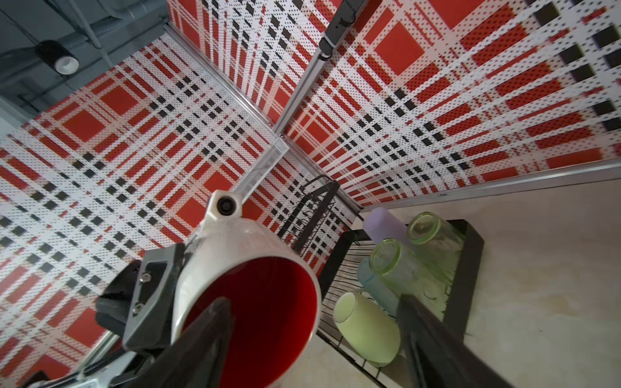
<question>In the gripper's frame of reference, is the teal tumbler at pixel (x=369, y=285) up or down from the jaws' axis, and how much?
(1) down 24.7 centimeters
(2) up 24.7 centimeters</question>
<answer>1</answer>
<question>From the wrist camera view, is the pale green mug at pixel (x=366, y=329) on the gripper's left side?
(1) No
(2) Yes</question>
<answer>1</answer>
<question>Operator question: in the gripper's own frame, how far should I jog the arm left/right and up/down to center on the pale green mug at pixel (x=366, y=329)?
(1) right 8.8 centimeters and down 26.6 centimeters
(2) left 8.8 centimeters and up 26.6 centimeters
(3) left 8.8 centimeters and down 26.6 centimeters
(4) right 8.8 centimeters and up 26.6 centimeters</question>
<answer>1</answer>
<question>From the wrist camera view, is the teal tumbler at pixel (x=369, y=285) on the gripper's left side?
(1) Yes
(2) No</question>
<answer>2</answer>
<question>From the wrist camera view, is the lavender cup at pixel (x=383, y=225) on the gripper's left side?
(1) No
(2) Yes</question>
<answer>1</answer>
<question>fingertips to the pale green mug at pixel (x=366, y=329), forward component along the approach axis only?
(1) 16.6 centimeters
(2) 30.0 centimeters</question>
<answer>1</answer>
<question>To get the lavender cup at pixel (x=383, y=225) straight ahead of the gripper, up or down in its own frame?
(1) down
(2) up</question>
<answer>1</answer>
